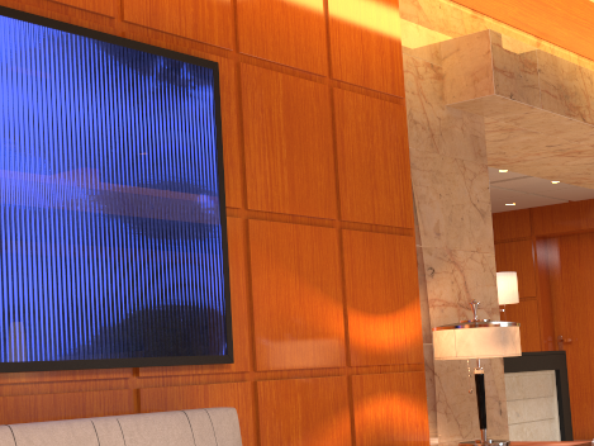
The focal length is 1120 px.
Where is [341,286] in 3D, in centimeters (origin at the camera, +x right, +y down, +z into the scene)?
(24, 35, 616)

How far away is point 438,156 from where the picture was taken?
723cm

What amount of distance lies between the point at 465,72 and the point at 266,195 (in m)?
2.17

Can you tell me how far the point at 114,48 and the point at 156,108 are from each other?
13.3 inches

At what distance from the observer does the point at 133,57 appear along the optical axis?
499 centimetres

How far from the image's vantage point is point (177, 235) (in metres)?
5.07

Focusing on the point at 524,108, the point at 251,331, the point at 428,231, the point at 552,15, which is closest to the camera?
the point at 251,331

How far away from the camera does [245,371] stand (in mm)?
5430

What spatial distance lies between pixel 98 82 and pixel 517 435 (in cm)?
735

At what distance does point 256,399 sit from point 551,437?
6.81 metres

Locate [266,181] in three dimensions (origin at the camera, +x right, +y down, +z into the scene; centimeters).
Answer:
(-16, -21, 572)

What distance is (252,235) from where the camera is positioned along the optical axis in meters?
5.57

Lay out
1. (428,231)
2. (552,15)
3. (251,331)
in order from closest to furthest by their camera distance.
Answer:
(251,331) < (428,231) < (552,15)

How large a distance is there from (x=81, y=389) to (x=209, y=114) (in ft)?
4.92

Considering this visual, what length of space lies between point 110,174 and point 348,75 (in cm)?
208

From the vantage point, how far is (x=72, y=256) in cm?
455

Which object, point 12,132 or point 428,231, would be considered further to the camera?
point 428,231

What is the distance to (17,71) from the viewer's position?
4442mm

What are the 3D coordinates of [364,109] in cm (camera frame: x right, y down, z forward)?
(38, -65, 652)

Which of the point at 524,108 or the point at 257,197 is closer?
the point at 257,197

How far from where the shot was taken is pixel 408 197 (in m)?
6.79

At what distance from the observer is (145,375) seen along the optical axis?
486 cm

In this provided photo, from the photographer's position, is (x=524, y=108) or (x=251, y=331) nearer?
(x=251, y=331)
